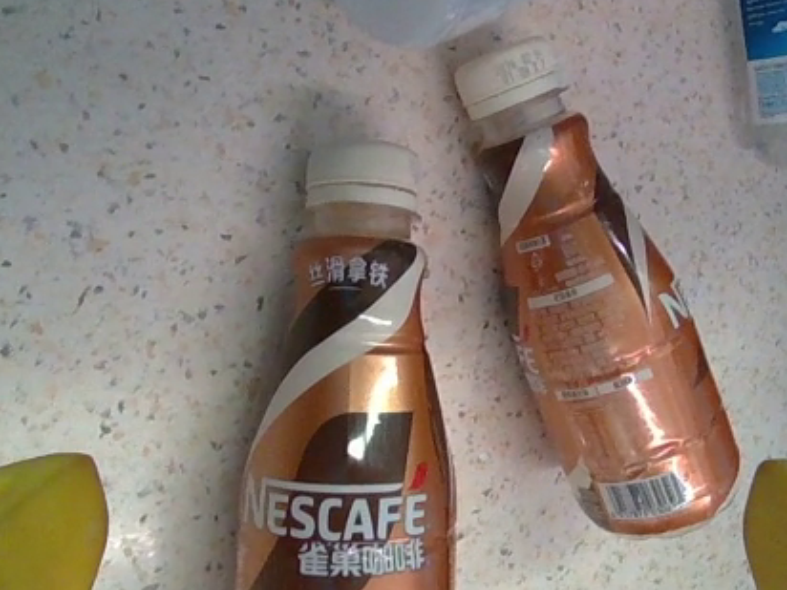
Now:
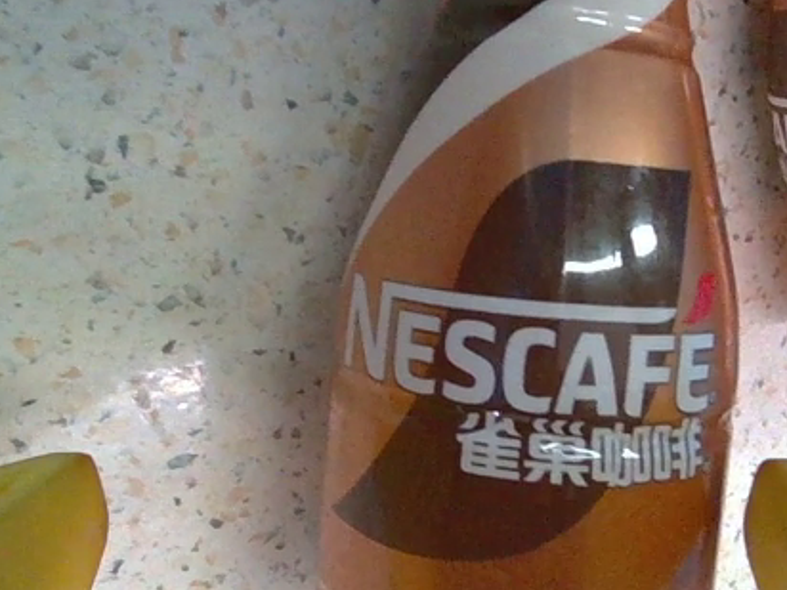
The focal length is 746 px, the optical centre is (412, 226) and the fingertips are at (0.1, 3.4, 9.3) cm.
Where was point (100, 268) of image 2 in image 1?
[106, 475]
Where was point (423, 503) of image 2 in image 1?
out of view
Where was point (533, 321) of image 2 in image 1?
[331, 495]
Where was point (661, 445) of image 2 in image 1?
[399, 553]
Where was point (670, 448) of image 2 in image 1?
[405, 554]
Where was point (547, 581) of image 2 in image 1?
out of view
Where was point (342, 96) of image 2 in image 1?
[243, 363]
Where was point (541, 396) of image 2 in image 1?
[336, 531]
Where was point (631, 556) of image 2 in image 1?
out of view
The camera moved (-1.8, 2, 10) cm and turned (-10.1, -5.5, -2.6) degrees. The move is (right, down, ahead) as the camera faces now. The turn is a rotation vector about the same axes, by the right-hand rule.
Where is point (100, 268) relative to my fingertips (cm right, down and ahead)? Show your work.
Match in image 1: (106, 475)
Lens distortion: too large to triangulate
Depth ≈ 10.7 cm
Right of the camera = (x − centre x) × depth / focal length = (100 − 412) × 10.7 / 746 = -4.5 cm
Down from the camera = (y − centre y) × depth / focal length = (268 − 226) × 10.7 / 746 = 0.6 cm
Offset = (right, down, depth) − fingertips = (-4.5, 0.6, 10.7) − (0.1, 3.4, 9.3) = (-4.6, -2.8, 1.4) cm
Between the fingers? no
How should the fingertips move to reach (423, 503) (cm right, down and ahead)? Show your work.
Match in image 1: out of view, so can't triangulate
Depth ≈ 8.8 cm
Right of the camera = (x − centre x) × depth / focal length = (423 − 412) × 8.8 / 746 = 0.1 cm
Down from the camera = (y − centre y) × depth / focal length = (503 − 226) × 8.8 / 746 = 3.3 cm
Offset = (right, down, depth) − fingertips = (0.1, 3.3, 8.8) − (0.1, 3.4, 9.3) = (0.0, -0.1, -0.5) cm
Between the fingers? yes
